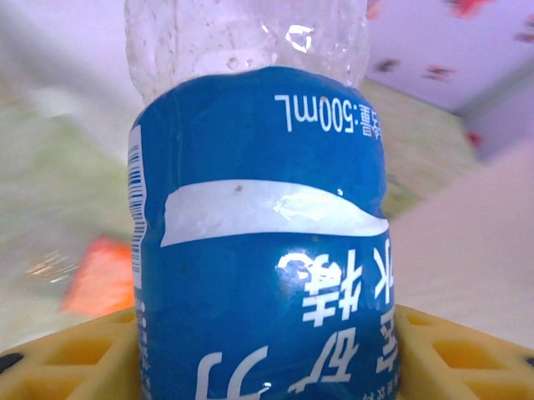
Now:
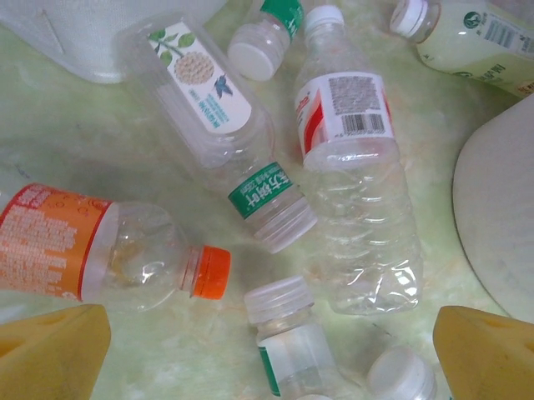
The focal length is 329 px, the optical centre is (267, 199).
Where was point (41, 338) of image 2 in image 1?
on the gripper
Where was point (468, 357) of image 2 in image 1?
on the gripper
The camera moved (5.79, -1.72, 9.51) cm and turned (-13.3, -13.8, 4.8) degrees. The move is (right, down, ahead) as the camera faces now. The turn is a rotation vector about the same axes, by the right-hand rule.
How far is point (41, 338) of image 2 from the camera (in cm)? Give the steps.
In image 1: it moves with the camera, so can't triangulate
Depth by eye ≈ 6.9 cm
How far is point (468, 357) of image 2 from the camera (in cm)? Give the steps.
In image 1: it moves with the camera, so can't triangulate
Depth by eye ≈ 7.9 cm
